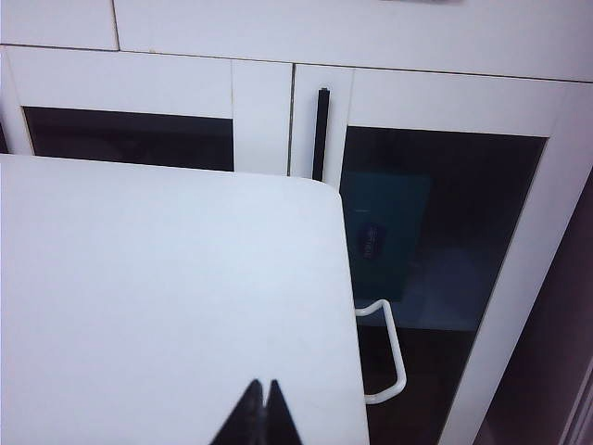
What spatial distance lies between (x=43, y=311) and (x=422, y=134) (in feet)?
1.464

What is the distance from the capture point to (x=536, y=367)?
0.719 m

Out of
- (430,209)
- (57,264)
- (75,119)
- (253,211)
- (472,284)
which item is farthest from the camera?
(472,284)

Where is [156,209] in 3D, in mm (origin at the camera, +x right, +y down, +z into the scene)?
(-138, -10, 401)

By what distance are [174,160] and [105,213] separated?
18.1cm

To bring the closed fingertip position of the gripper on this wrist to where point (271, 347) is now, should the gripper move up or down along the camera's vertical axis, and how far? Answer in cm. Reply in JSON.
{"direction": "down", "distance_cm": 4.0}

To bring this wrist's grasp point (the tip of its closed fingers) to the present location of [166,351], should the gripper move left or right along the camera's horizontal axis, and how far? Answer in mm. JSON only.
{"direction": "left", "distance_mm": 71}

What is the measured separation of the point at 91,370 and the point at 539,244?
1.948ft

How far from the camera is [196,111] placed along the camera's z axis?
51.9 centimetres

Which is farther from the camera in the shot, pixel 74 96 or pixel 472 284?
pixel 472 284

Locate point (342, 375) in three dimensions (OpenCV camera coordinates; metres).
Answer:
(0.023, 0.089, 0.243)

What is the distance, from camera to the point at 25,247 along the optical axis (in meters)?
0.331

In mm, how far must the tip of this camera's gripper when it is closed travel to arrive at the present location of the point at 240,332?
178

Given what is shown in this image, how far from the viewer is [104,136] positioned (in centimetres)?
53.5

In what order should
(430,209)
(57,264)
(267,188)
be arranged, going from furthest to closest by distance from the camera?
(430,209) > (267,188) > (57,264)

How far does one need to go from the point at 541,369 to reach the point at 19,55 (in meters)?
0.875

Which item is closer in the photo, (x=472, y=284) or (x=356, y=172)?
(x=356, y=172)

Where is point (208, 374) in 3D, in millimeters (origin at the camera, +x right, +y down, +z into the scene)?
(-53, 86, 238)

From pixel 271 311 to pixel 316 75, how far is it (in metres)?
0.314

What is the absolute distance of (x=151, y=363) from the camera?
0.242 m

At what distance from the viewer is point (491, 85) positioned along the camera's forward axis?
500mm

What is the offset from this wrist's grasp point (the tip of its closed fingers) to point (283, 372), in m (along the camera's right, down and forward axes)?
(-0.001, 0.050, 0.147)

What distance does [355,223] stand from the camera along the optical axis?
609 millimetres

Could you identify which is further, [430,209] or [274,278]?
[430,209]

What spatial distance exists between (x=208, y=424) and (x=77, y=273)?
0.165m

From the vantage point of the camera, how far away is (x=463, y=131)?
0.528 meters

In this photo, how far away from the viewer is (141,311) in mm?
278
